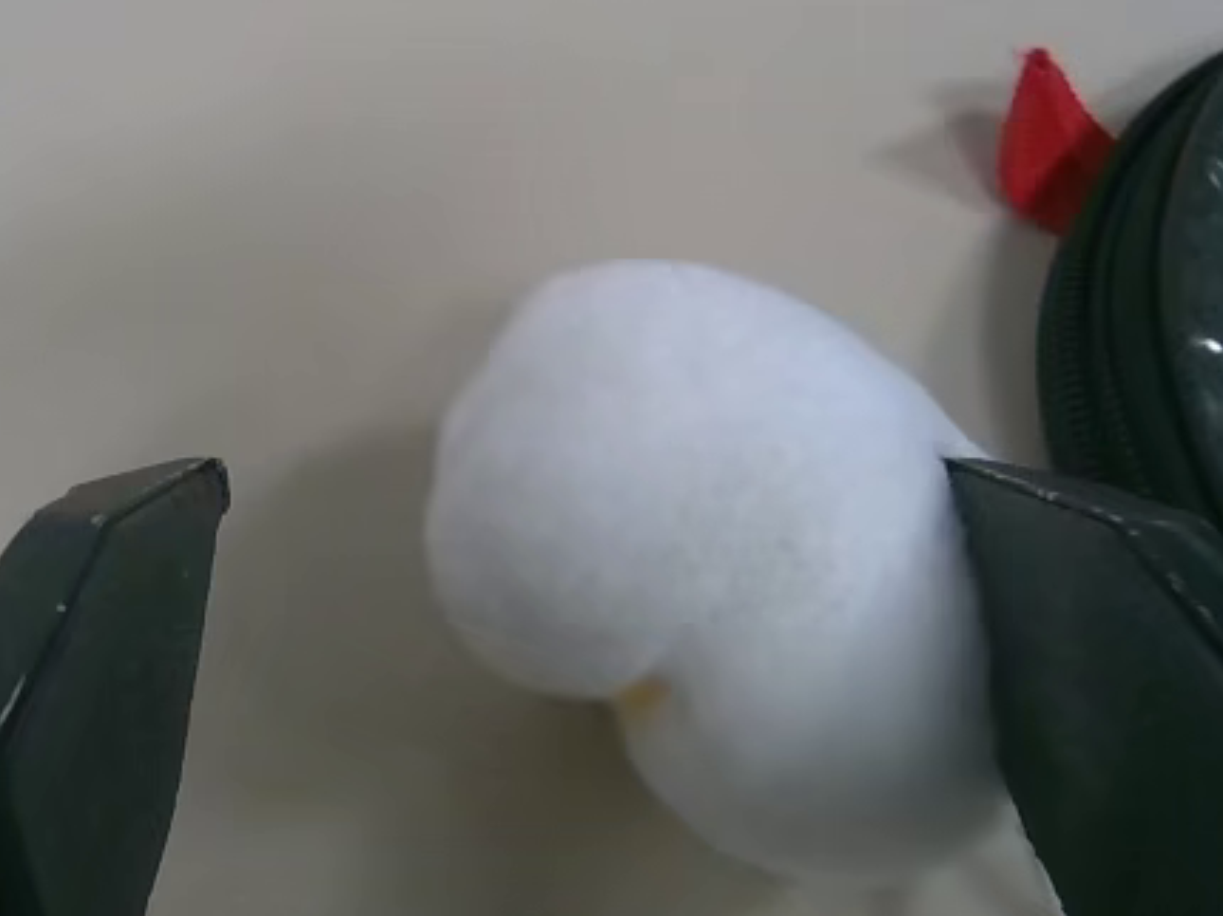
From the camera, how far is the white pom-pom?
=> around 9.0 centimetres
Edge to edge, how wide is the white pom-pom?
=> around 5.3 centimetres
